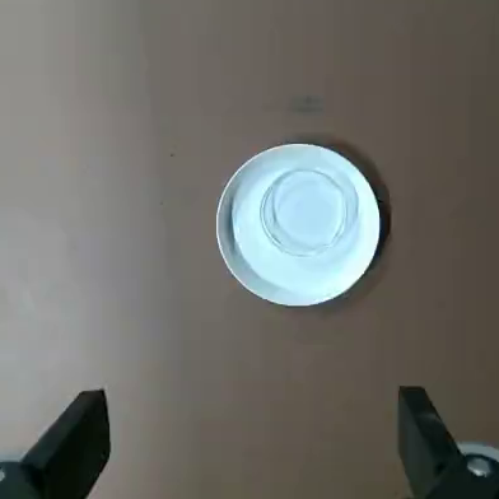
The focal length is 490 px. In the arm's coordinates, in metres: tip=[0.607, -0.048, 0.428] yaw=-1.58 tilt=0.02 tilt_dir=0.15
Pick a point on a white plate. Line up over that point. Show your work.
White plate: at (298, 210)
Going straight down, the gripper lands at: (279, 230)
Offset right in the image ≈ 0.023 m
Offset up in the image ≈ 0.023 m
Image right, in the arm's axes = (cos(yaw), sin(yaw)) = (cos(-1.58), sin(-1.58)) = (-0.009, -1.000)
Image up, in the arm's axes = (-sin(yaw), cos(yaw)) = (1.000, -0.009)
Move = offset right × image right + offset up × image up = 0.023 × (-0.009, -1.000) + 0.023 × (1.000, -0.009) = (0.023, -0.023) m
New position = tip + move = (0.607, -0.048) + (0.023, -0.023) = (0.630, -0.071) m
Distance to move = √(0.023² + (-0.023)²) = 0.033 m
Lined up before moving (within 0.02 m)? 0.033 ≥ 0.02, so no
